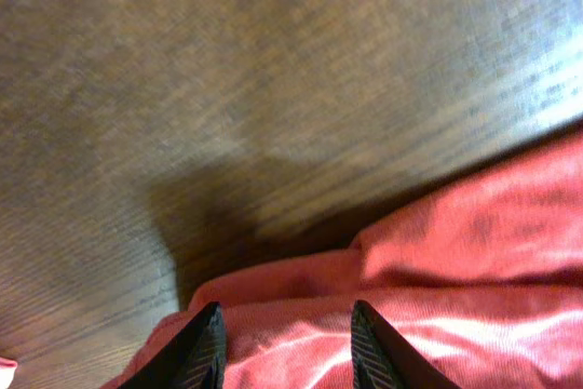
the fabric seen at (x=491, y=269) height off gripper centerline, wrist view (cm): 0.6 up
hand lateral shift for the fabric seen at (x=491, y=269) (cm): 6.2 right
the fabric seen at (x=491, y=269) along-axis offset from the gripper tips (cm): 1.4
